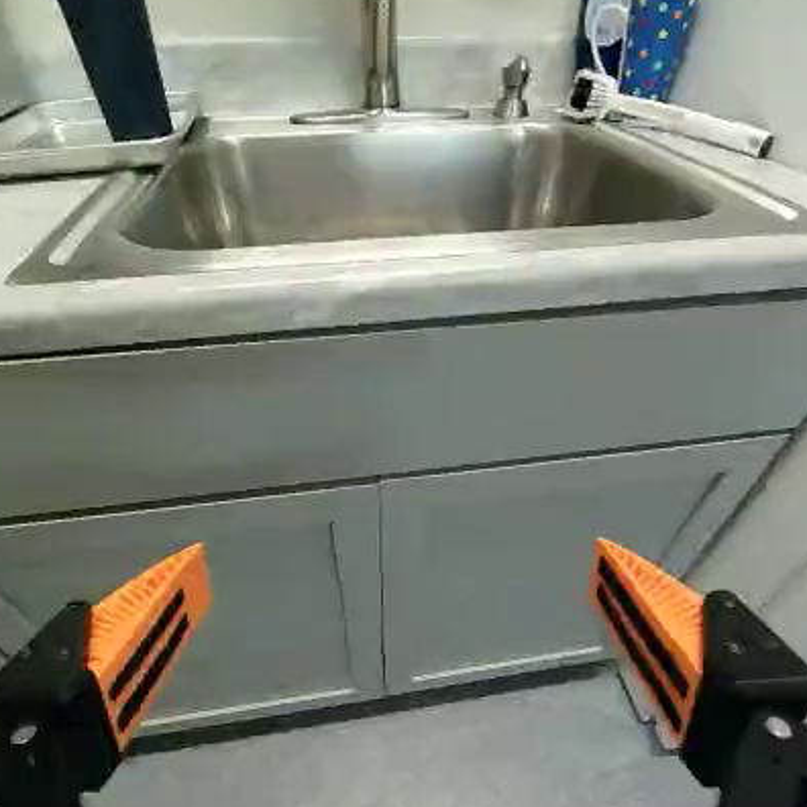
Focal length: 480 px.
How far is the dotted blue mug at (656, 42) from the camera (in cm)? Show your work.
True size: about 7.3 cm
Endpoints: (627, 38), (686, 48)
Size in pixels = sqrt((686 - 627)^2 + (48 - 38)^2) = 60 px
Depth = focal length * true size / size in pixels = 480 * 7.3 / 60 = 58.4 cm
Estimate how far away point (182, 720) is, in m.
0.687
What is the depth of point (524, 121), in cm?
64.8
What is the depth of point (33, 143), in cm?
55.1
